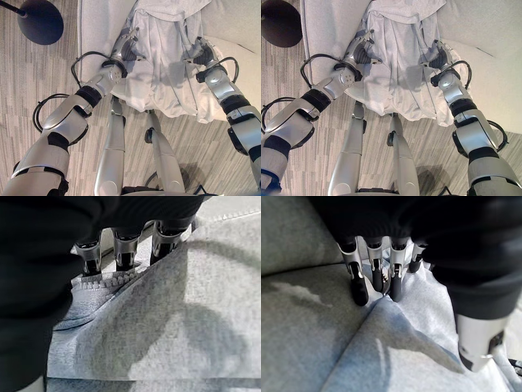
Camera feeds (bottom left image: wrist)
- The surface at x=130, y=277: less than 0.39 m from camera? Reply YES or NO.
- YES
- Which of the two, the surface at x=71, y=213 or the surface at x=161, y=263, is further from the camera?
- The surface at x=161, y=263 is deeper.
- Give me the depth of the surface at x=119, y=219. Report lengths in m.
- I'd estimate 0.089 m.
- How much larger is the depth of the surface at x=225, y=358 than that of the surface at x=28, y=318 (m)?
- 0.036 m, approximately.
